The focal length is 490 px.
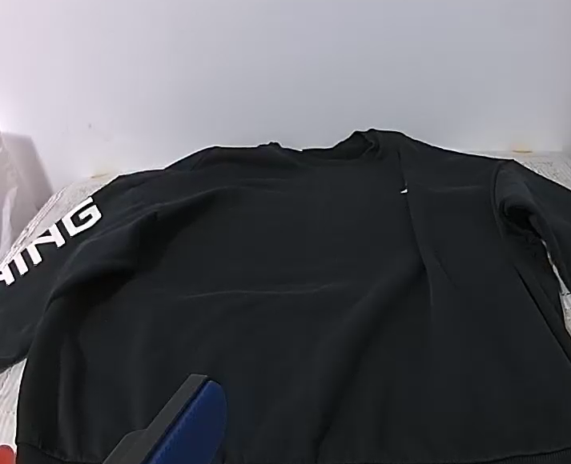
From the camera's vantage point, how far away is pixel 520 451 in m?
0.290

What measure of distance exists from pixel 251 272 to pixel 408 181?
0.272 metres

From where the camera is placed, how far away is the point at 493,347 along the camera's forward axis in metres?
0.376

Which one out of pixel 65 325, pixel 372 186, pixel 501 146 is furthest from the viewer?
pixel 501 146

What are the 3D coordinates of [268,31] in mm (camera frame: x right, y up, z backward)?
(-40, 311, -733)

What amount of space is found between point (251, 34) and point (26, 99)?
0.448 meters

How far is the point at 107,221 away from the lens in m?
0.669

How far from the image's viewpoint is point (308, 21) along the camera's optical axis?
28.28 inches

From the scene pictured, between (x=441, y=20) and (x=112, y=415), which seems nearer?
(x=112, y=415)

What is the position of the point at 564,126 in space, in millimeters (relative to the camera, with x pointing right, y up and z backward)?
(482, 194, -755)

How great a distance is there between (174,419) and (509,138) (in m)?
0.821

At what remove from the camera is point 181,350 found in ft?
1.444

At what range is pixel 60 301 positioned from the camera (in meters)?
0.492

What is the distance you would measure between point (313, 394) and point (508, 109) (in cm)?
62.1

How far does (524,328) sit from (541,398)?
0.080 metres

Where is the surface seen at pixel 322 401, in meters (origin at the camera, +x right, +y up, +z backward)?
(0.024, -0.128, -0.361)

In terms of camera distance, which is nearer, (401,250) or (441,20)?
(401,250)

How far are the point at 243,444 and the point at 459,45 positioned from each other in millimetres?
659

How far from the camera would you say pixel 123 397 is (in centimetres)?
40.1

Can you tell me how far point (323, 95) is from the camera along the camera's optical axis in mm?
778

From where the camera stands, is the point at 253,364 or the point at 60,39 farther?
the point at 60,39

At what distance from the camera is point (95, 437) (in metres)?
0.365

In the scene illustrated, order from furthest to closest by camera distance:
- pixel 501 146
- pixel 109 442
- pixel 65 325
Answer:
pixel 501 146 > pixel 65 325 > pixel 109 442
